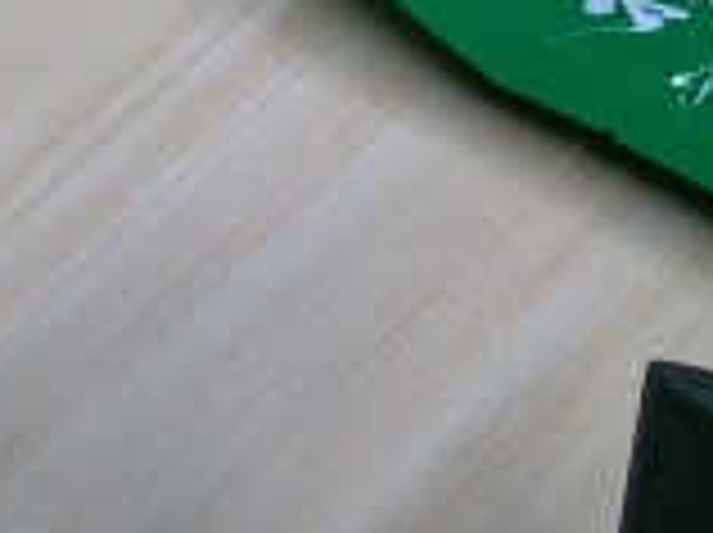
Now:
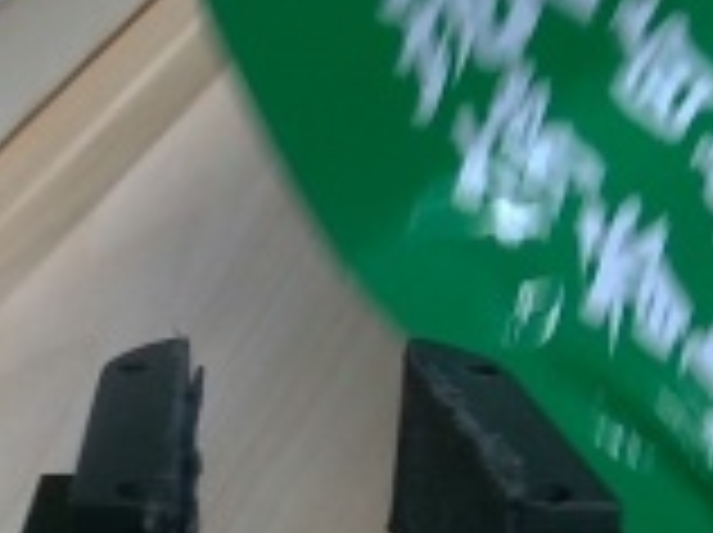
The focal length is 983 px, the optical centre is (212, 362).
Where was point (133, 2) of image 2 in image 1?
out of view
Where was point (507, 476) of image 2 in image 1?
on the gripper
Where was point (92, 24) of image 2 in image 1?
out of view
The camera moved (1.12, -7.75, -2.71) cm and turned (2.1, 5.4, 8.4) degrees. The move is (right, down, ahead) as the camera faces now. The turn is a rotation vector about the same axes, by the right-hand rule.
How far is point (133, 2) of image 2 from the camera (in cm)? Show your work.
Match in image 1: out of view, so can't triangulate
Depth by eye ≈ 25.3 cm
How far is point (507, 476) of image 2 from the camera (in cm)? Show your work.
Match in image 1: it moves with the camera, so can't triangulate
Depth by eye ≈ 7.9 cm
